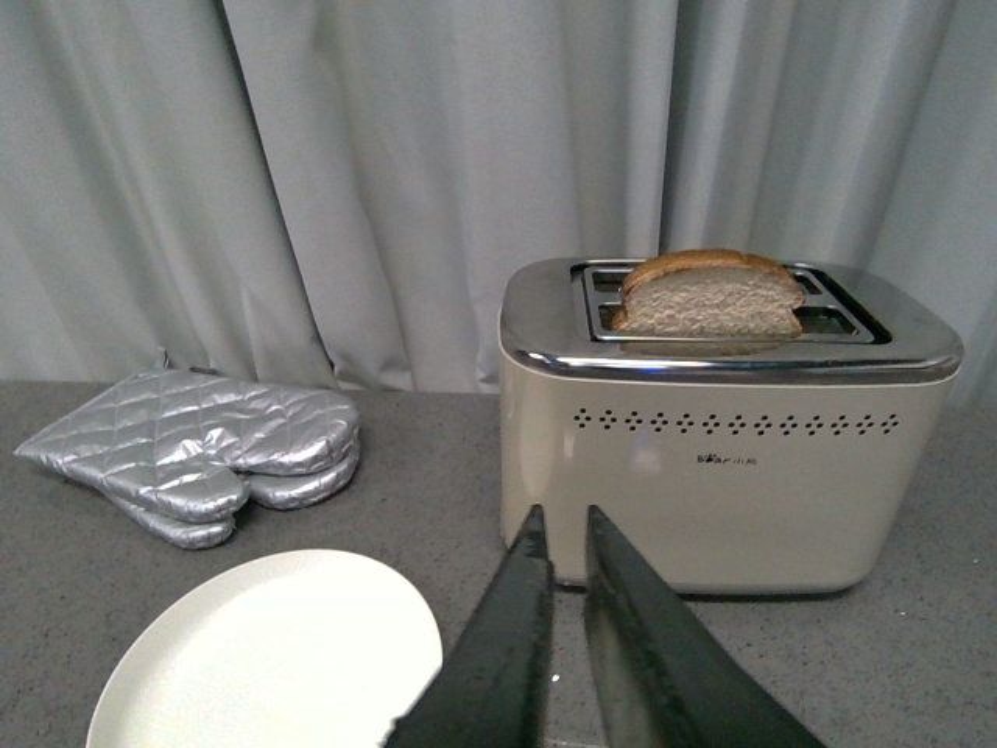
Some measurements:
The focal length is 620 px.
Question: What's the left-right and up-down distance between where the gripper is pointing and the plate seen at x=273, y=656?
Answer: Translate 14.7 centimetres left and 26.6 centimetres down.

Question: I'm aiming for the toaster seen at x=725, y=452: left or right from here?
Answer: Right.

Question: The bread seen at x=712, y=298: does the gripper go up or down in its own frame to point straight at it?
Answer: In the gripper frame, the vertical direction toward the bread seen at x=712, y=298 is down.

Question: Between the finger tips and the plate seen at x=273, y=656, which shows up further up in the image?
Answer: The finger tips are further up in the image.

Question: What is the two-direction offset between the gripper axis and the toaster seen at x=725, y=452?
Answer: Move the gripper 11.5 centimetres right and 13.4 centimetres down.

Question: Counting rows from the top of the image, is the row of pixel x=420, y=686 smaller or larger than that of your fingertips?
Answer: The row number is larger for pixel x=420, y=686.

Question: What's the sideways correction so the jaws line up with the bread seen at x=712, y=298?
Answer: 10.5 centimetres right.

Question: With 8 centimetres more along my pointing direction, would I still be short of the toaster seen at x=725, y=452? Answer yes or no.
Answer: Yes.

